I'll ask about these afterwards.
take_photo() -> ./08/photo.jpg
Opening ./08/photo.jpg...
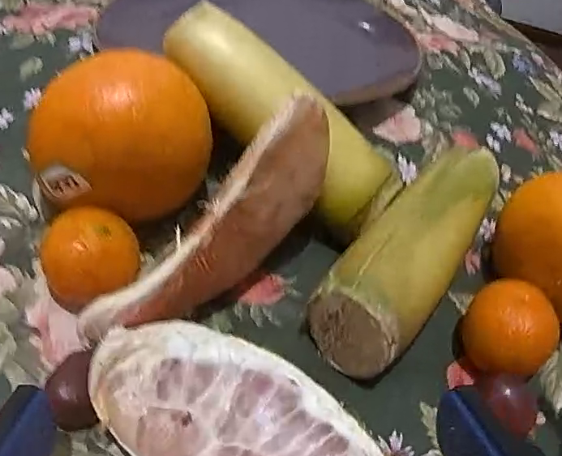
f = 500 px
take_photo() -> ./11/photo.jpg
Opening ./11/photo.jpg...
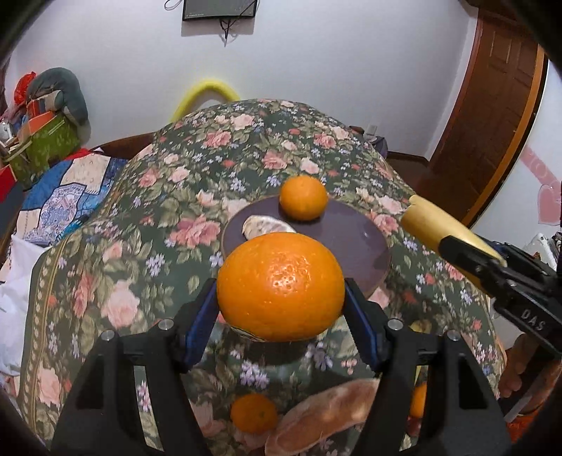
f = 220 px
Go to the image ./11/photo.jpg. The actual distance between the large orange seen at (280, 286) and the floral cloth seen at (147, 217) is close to 0.221 m.
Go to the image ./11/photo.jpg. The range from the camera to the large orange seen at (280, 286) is 0.084 m.
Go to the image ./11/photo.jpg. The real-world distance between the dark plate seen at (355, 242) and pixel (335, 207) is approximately 0.066 m.
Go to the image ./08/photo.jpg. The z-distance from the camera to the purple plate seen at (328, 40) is 0.298 m.
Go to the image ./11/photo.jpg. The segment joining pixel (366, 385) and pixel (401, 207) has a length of 0.321 m.
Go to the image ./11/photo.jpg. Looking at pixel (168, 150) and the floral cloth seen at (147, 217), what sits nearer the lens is the floral cloth seen at (147, 217).
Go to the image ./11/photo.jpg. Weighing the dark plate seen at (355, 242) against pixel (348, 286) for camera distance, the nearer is pixel (348, 286).
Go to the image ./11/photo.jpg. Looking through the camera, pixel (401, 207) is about 0.355 m away.
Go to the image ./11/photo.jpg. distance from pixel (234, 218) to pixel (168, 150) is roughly 0.293 m
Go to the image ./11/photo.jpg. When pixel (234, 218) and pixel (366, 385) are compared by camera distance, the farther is pixel (234, 218).
